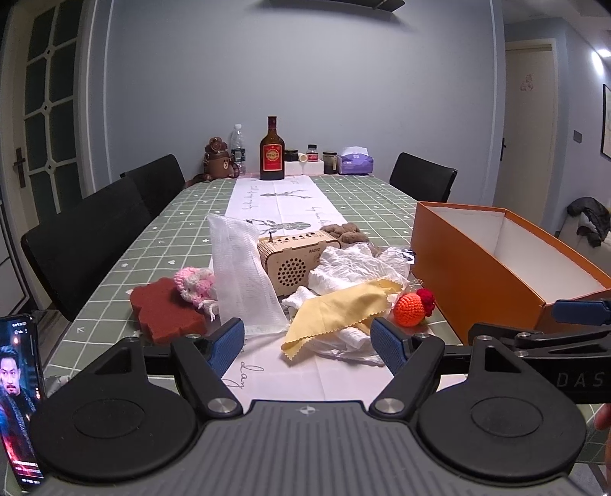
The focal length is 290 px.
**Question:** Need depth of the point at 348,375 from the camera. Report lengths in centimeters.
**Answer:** 22.3 cm.

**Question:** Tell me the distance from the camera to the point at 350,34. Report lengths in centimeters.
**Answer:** 89.8 cm.

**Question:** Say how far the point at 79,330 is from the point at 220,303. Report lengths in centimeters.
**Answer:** 19.2 cm.

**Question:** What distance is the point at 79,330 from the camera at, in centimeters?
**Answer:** 24.0 cm.

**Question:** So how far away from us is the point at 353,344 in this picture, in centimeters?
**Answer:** 22.9 cm.

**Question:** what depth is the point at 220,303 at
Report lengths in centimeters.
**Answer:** 24.1 cm.

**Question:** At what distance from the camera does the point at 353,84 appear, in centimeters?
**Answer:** 100.1 cm.

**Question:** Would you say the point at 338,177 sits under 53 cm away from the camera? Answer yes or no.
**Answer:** No.

